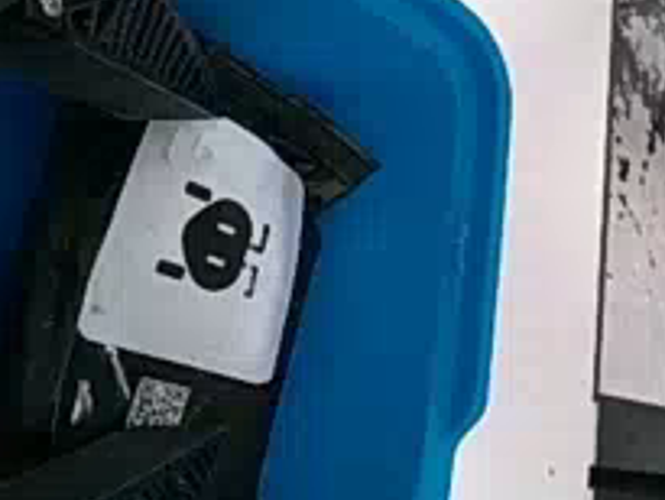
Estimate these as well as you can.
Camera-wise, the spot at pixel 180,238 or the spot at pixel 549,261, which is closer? the spot at pixel 180,238
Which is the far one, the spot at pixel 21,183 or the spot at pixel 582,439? the spot at pixel 582,439
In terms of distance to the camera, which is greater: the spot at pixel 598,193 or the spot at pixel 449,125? the spot at pixel 598,193
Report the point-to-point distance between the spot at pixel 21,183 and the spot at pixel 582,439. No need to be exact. 11 inches
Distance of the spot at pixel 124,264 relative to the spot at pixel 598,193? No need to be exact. 11 inches
